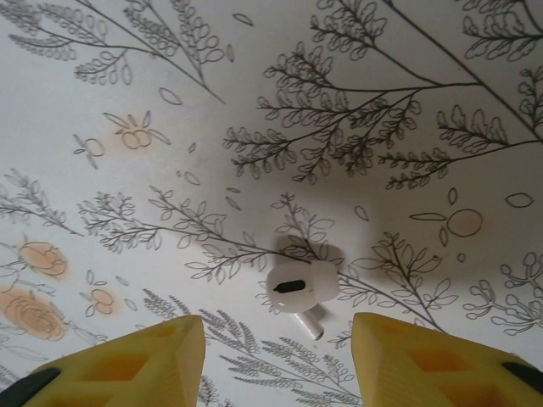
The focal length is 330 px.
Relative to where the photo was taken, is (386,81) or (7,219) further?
(7,219)

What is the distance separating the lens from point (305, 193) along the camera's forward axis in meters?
0.094

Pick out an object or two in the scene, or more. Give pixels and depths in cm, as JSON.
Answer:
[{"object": "loose white plastic earbud", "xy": [297, 287], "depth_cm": 9.4}]

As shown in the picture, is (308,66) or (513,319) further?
(513,319)

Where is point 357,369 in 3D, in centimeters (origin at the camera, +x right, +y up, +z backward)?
(2.3, -4.5, -8.9)

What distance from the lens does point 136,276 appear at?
0.121m

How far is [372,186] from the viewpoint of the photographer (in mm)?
90

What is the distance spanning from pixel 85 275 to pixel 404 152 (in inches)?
4.73

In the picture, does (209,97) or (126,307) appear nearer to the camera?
(209,97)

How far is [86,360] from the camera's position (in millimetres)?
66

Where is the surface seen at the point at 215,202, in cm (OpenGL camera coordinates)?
(-1.8, 0.0, -10.0)

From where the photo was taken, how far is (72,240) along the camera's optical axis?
4.64 inches

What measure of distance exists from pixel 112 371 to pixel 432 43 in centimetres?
10.0

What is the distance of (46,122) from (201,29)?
0.056m

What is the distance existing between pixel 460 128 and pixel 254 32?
0.054 metres

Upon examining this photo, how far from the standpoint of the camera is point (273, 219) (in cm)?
10.0

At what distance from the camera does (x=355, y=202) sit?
9.3 centimetres

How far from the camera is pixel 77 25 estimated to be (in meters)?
0.082
